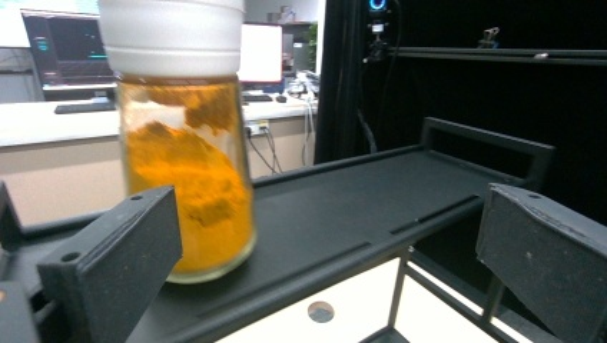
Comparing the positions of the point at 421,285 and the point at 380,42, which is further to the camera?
the point at 380,42

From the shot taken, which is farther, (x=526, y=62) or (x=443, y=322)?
(x=526, y=62)

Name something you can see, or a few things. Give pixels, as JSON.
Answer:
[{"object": "orange jar", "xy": [186, 163]}]

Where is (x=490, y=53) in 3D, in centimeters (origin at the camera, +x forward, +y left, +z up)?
(102.0, -61.7, 39.2)

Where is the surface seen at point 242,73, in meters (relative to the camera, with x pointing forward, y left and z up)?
(1.886, 0.369, 0.598)

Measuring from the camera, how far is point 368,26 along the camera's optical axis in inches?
50.24

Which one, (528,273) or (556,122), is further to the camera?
(556,122)

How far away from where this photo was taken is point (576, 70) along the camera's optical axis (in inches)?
34.11

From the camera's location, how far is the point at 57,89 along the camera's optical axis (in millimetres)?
1495

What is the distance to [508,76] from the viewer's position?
1.01 metres

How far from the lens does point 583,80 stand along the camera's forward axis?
0.86 m

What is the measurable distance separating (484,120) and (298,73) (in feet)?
4.38

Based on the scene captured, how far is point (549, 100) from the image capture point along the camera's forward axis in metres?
0.93

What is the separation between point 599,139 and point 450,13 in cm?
62.3

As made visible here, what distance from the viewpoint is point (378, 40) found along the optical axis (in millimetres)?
1292

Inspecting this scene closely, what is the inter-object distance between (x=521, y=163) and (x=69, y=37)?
6.464 feet

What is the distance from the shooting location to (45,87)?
1467 millimetres

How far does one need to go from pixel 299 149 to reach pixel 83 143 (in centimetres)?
108.9
